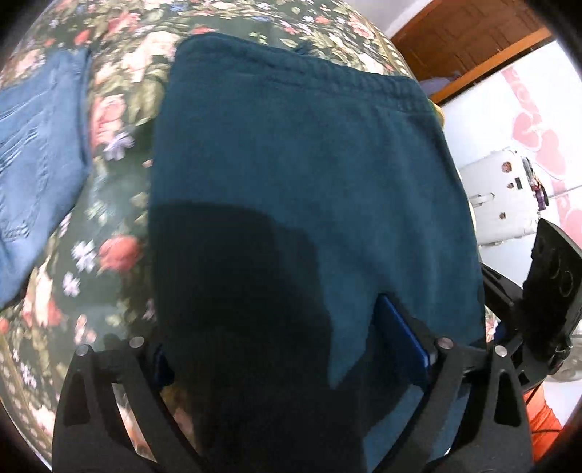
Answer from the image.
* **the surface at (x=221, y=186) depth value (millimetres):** 85
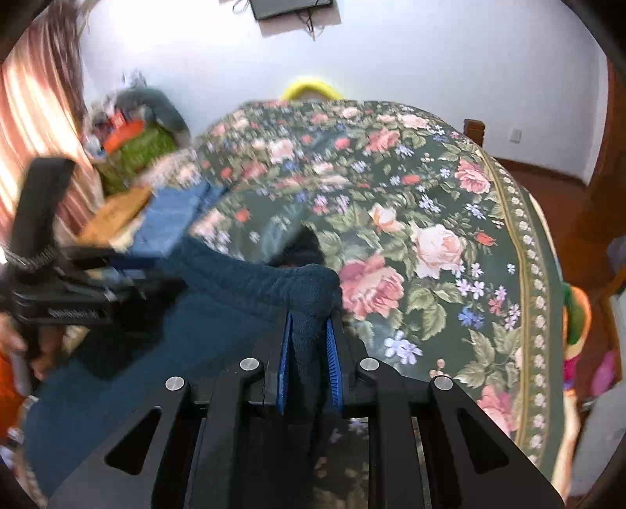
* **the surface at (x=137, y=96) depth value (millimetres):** 954
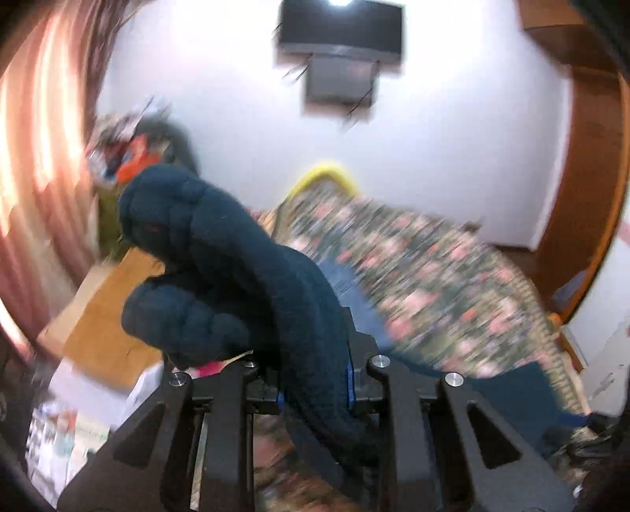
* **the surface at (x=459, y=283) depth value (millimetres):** 483
